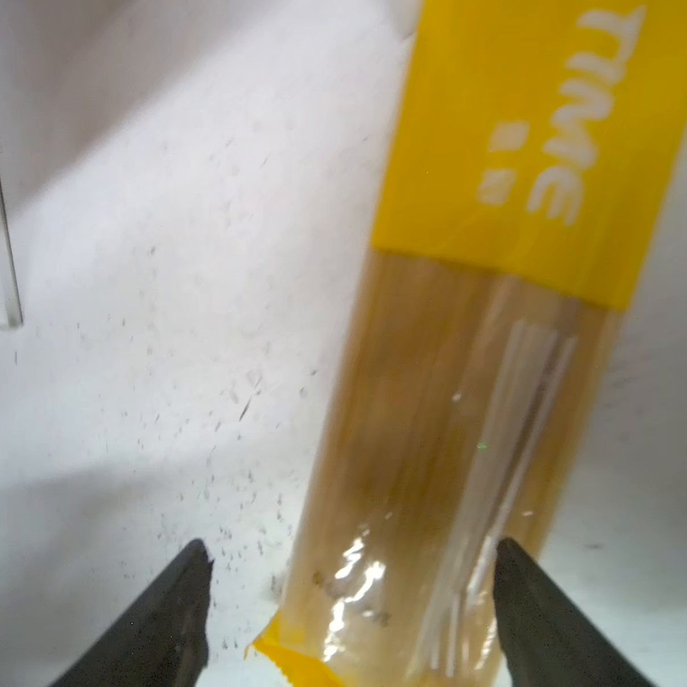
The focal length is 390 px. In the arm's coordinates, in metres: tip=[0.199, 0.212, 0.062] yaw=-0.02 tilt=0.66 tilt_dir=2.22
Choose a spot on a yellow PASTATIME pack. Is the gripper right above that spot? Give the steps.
Yellow PASTATIME pack: at (552, 89)
Where the gripper would land: (388, 515)
Offset right in the image ≈ 0.048 m
Offset up in the image ≈ 0.112 m
Image right, in the arm's axes = (cos(yaw), sin(yaw)) = (cos(-0.02), sin(-0.02)) = (1.000, -0.020)
Image up, in the arm's axes = (-sin(yaw), cos(yaw)) = (0.020, 1.000)
Move = offset right × image right + offset up × image up = 0.048 × (1.000, -0.020) + 0.112 × (0.020, 1.000) = (0.050, 0.111) m
Target = tip + move = (0.199, 0.212) + (0.050, 0.111) = (0.249, 0.323) m
Length of the move = √(0.050² + 0.111²) = 0.122 m
Lined up (within 0.02 m)? 0.122 ≥ 0.02, so no
